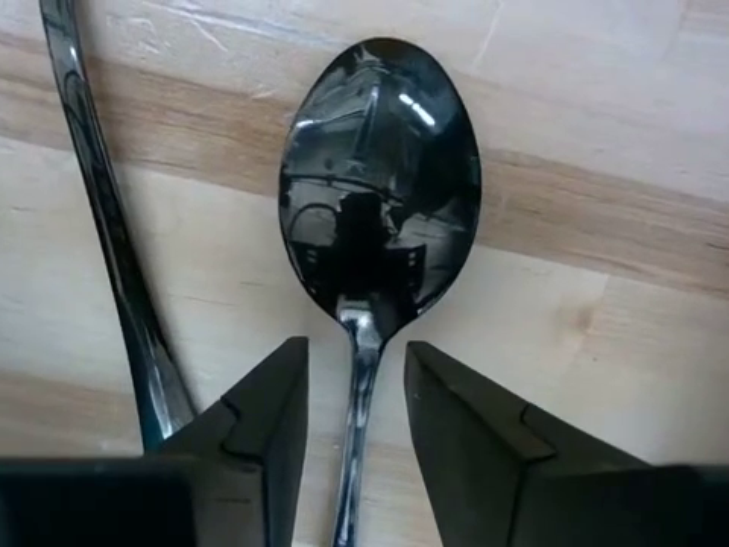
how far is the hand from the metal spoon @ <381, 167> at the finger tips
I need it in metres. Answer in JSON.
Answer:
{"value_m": 0.042}
